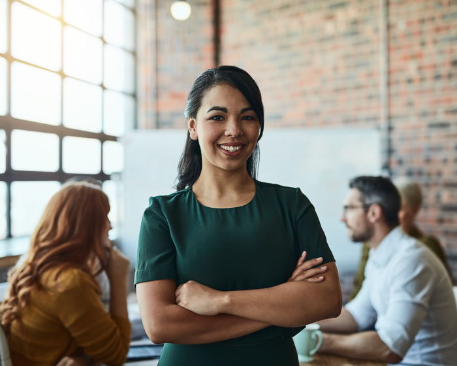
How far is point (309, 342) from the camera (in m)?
1.343
